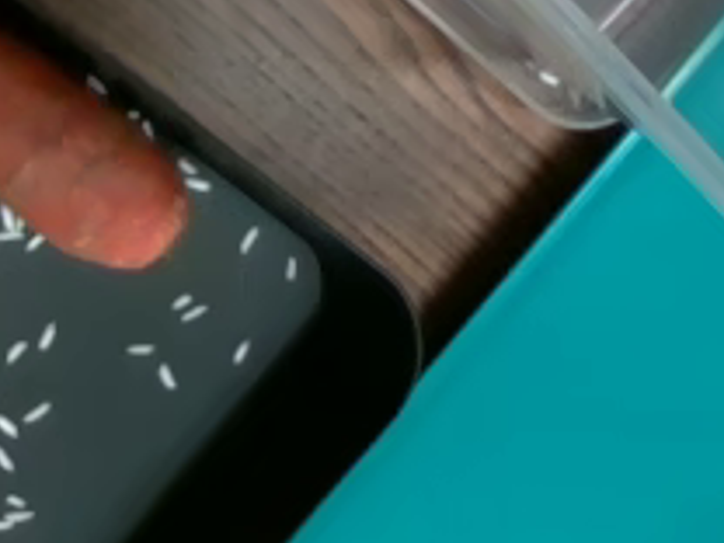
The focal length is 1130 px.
1. In three-dimensional space, how far apart are point [478, 116] and point [172, 447]?
0.108 m
2. Checking: how far is point [294, 328] from point [360, 106]?
0.056 m
3. What's the depth of point [433, 151] in this frame?
0.271 m
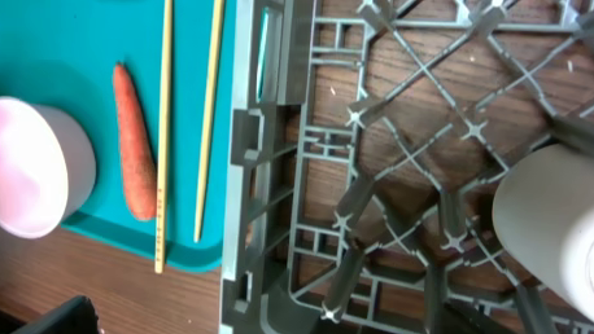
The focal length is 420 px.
4. In three-dimensional space, how far apart are point [326, 172] and point [244, 139]?
0.097 m
5. Checking: how far is point [191, 8] from point [84, 64]?
0.116 m
6. What's the depth of point [191, 8] in this frame?
0.311 m
